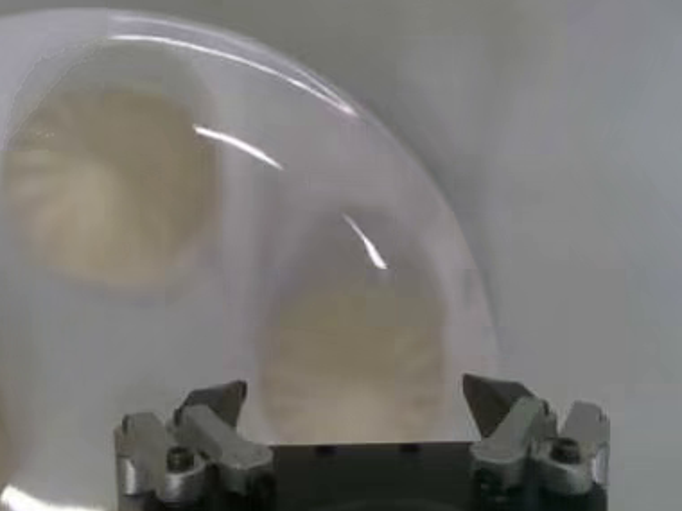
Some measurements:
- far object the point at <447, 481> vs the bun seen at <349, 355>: The bun seen at <349, 355>.
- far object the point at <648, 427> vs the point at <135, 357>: The point at <648, 427>.
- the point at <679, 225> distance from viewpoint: 0.31 m.
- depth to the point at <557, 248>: 0.30 m.
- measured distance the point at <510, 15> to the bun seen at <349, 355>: 0.20 m.
